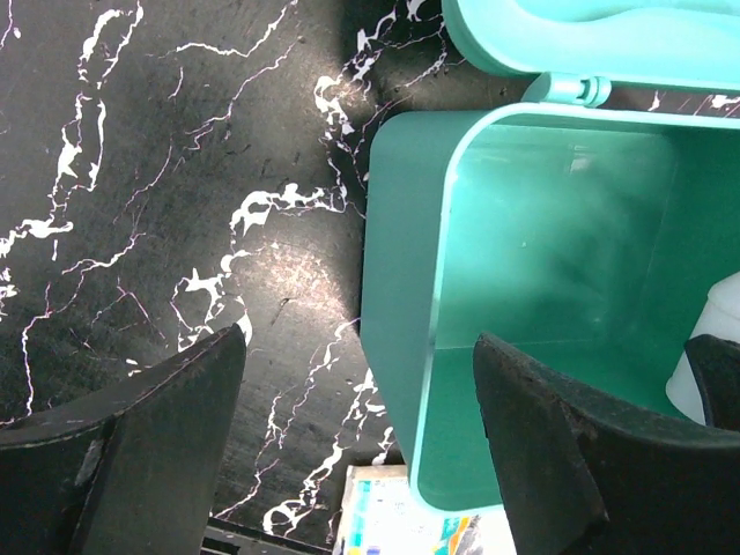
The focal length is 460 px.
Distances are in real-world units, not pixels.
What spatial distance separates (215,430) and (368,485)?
214mm

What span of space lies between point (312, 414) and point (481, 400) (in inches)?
7.24

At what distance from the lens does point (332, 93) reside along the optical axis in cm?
23.3

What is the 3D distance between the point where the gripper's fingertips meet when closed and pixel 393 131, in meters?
0.109

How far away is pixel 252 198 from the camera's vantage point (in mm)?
244

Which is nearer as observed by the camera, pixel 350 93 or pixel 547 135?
pixel 350 93

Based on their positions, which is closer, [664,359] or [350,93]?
[350,93]

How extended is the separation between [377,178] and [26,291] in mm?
195

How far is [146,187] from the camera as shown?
9.10 inches

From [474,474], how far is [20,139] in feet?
0.862

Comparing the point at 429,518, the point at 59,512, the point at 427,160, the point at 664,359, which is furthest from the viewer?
the point at 429,518

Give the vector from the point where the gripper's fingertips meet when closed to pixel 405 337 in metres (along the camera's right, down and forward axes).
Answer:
(0.019, 0.003, 0.030)

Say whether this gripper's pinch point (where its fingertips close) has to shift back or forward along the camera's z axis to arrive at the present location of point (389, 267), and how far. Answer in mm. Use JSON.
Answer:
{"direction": "forward", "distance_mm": 57}

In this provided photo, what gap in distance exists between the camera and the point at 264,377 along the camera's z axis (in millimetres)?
283

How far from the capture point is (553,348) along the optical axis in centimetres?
30.7

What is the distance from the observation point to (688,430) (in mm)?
68

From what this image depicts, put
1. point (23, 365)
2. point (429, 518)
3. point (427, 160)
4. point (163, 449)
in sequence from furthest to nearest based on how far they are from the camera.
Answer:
point (429, 518)
point (23, 365)
point (427, 160)
point (163, 449)

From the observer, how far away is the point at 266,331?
273 millimetres

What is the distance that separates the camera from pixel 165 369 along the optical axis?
0.341ft

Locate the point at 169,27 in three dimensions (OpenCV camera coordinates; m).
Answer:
(-0.090, -0.118, 0.209)

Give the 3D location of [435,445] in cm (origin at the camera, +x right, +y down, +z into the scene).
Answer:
(3.4, 7.7, 21.2)

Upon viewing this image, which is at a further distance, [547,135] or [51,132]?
[547,135]

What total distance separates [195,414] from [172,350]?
0.568ft

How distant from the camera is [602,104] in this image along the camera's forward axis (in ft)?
0.864

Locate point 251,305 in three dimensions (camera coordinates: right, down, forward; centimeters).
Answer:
(-6.4, 1.5, 26.5)

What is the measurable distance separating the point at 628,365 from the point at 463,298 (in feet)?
0.391

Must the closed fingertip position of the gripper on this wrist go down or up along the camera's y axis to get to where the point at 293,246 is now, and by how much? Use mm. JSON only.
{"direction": "up", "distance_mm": 38}
